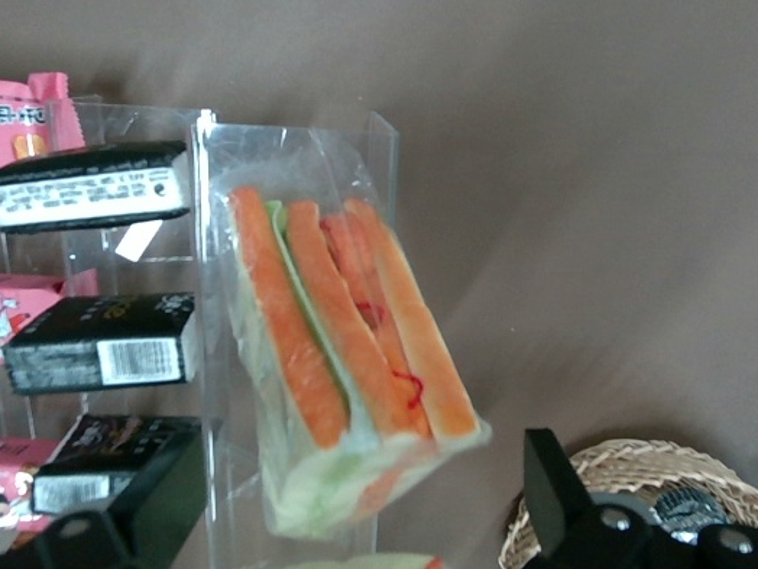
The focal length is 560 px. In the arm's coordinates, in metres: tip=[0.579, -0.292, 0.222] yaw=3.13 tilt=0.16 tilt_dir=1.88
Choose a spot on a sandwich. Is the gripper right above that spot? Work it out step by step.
Sandwich: pixel (349, 359)
Going straight down, the gripper lands at: (369, 435)
Gap right in the image ≈ -0.005 m
Gap up in the image ≈ 0.018 m
Image right, in the arm's axes = (cos(yaw), sin(yaw)) = (cos(3.13), sin(3.13)) = (-1.000, 0.012)
Image up, in the arm's axes = (-sin(yaw), cos(yaw)) = (-0.012, -1.000)
Move = gap right × image right + gap up × image up = -0.005 × (-1.000, 0.012) + 0.018 × (-0.012, -1.000) = (0.005, -0.018) m
Goal = tip + move = (0.579, -0.292) + (0.005, -0.018) = (0.584, -0.310) m
Distance to move = √(0.005² + (-0.018)²) = 0.019 m
Lined up (within 0.02 m)? 0.019 < 0.02, so yes
